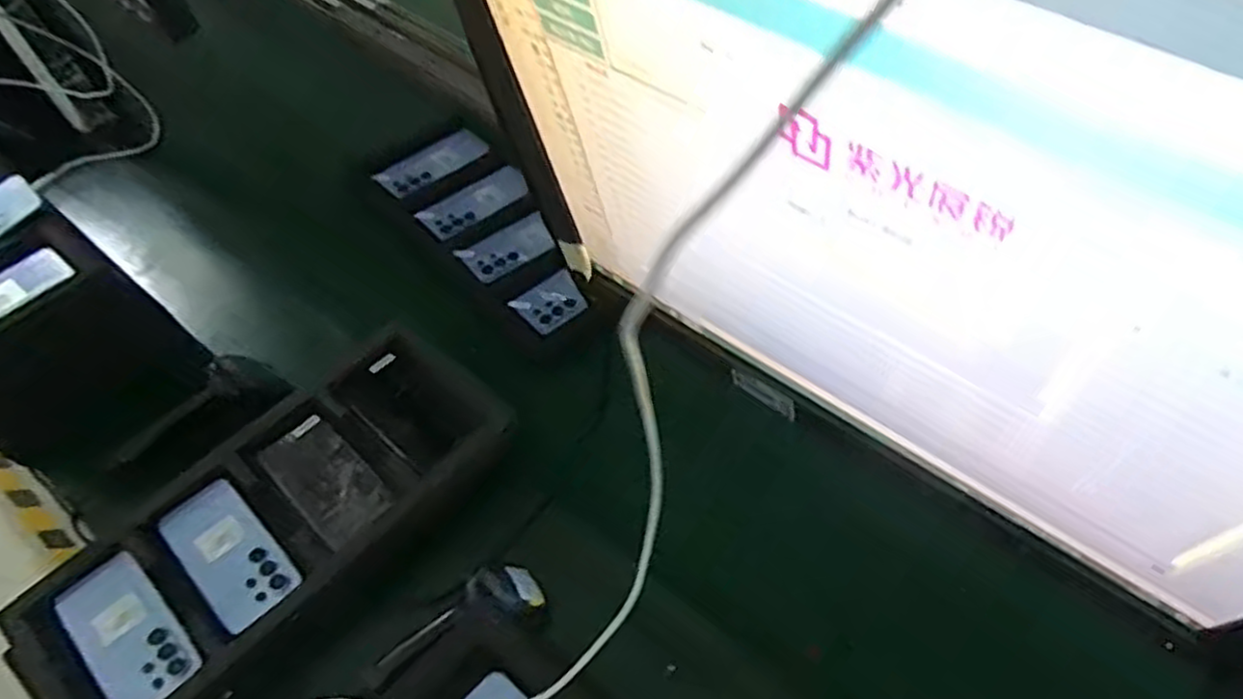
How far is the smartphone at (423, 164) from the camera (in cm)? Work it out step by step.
Edges: (384, 191), (482, 139)
True span across the line of sight ≈ 17.5 cm
Span in pixels = √((482 − 384)² + (191 − 139)²) = 111 px
Focal length ≈ 730 px
Depth = focal length × true span ÷ span in pixels = 730 × 17.5 ÷ 111 = 115.1 cm
